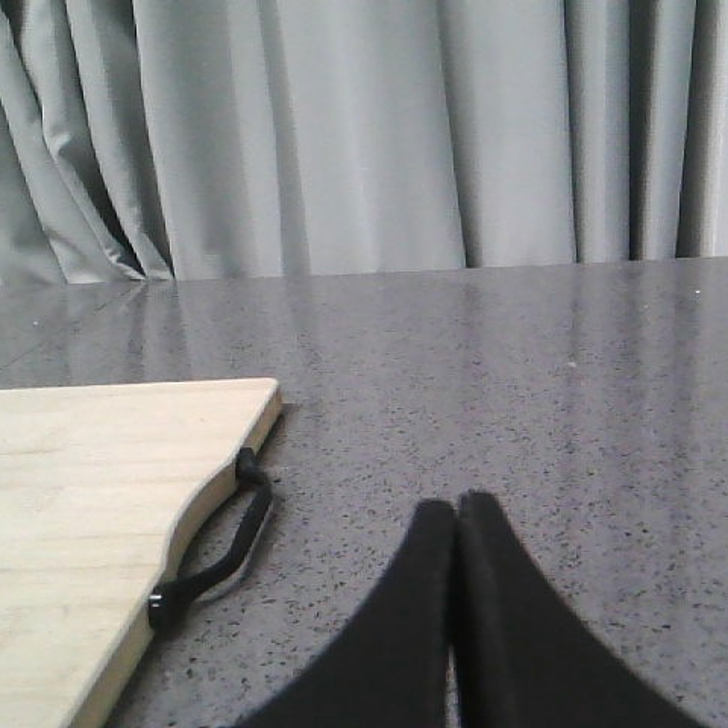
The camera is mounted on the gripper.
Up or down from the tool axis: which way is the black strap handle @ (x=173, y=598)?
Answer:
down
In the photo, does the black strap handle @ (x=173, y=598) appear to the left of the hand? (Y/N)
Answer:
Y
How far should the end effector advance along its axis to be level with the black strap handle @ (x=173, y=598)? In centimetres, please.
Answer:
about 11.4 centimetres
